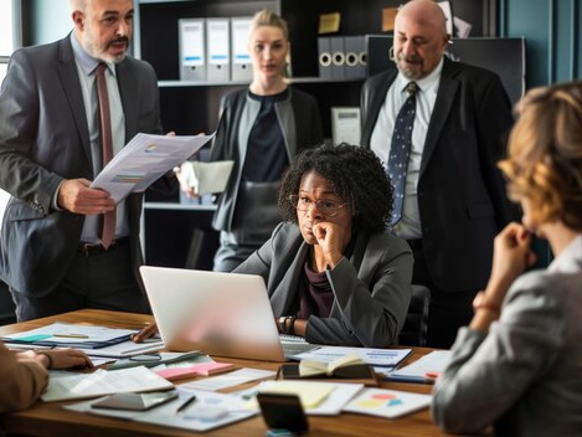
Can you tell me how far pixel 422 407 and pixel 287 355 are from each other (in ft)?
1.87

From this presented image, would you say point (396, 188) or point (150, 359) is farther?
point (396, 188)

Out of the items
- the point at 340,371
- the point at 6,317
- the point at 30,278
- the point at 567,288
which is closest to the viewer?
the point at 567,288

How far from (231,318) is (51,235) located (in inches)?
42.6

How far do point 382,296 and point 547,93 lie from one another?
1.20 metres

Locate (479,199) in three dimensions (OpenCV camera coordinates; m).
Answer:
(0.70, -0.07, 3.82)

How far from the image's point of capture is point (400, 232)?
12.6ft

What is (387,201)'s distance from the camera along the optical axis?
2.98 meters

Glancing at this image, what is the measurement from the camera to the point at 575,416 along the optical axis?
1565 millimetres

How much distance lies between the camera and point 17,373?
1.99 meters

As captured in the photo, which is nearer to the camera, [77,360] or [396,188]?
[77,360]

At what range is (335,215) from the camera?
9.50 feet

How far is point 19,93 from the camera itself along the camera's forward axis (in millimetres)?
3322

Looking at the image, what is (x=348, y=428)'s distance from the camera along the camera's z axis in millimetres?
1815

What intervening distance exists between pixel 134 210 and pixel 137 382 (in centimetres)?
136

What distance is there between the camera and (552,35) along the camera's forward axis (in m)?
4.56

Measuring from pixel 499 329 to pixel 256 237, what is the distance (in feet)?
10.0

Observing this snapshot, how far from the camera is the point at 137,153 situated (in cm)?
291

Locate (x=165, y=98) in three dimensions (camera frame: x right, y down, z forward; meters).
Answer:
(-0.67, -0.64, 5.43)

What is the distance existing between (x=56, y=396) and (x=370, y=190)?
3.91 feet

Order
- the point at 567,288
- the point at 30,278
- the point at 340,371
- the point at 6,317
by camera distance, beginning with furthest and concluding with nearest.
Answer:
the point at 6,317, the point at 30,278, the point at 340,371, the point at 567,288

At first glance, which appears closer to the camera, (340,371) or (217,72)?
(340,371)

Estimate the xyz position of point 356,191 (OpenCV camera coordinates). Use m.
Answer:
(0.19, -0.08, 2.90)
